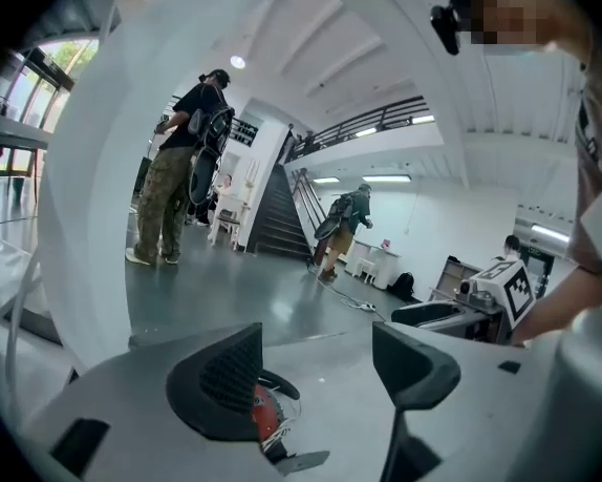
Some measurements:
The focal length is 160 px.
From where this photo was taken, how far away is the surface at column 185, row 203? 122.0 centimetres
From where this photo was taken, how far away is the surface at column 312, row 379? 63.3 centimetres
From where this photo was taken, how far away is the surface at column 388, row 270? 273.1 centimetres
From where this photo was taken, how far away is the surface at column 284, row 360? 71.2 centimetres
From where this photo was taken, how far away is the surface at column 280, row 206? 398.2 centimetres
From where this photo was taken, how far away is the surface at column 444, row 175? 231.2 centimetres
